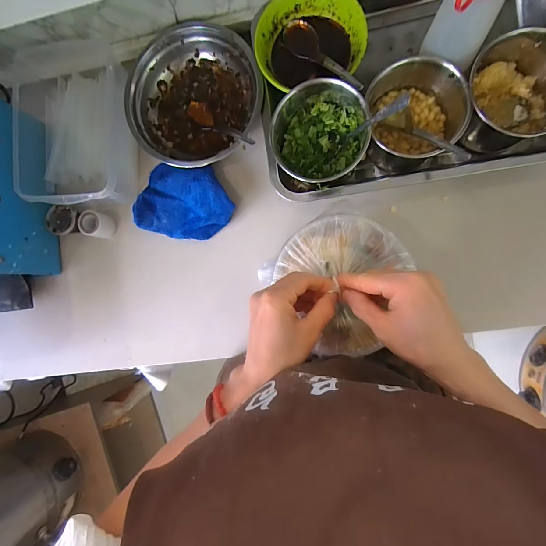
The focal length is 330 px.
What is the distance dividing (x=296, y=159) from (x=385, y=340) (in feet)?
0.946

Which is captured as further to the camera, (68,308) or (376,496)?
(68,308)

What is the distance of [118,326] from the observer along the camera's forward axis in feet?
1.767

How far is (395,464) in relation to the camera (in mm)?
163

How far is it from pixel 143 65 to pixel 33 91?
0.176 metres

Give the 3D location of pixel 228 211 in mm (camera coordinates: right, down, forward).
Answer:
(-66, -90, 477)

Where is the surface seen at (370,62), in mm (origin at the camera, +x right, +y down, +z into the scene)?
(144, -311, 480)

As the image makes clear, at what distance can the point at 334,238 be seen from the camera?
1.123 ft

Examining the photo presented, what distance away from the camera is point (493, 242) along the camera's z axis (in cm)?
46.1

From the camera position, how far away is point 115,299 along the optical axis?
21.26 inches

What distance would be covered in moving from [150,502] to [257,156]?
1.445ft

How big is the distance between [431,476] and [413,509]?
0.058 feet

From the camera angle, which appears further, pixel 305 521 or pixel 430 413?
pixel 430 413

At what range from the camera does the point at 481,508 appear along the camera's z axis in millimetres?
144

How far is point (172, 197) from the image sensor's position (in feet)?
1.615

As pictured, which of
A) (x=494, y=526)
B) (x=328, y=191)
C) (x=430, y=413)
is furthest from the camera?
(x=328, y=191)

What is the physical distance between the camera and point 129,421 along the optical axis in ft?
4.481

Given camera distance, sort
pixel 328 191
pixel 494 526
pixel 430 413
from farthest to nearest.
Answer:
1. pixel 328 191
2. pixel 430 413
3. pixel 494 526

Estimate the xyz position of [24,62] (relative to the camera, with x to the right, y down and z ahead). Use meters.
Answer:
(-0.372, -0.316, 0.488)

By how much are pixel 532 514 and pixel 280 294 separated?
0.192 m

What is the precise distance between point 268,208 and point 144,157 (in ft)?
0.726

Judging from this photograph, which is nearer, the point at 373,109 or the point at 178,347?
the point at 373,109

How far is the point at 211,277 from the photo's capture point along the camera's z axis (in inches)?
20.63
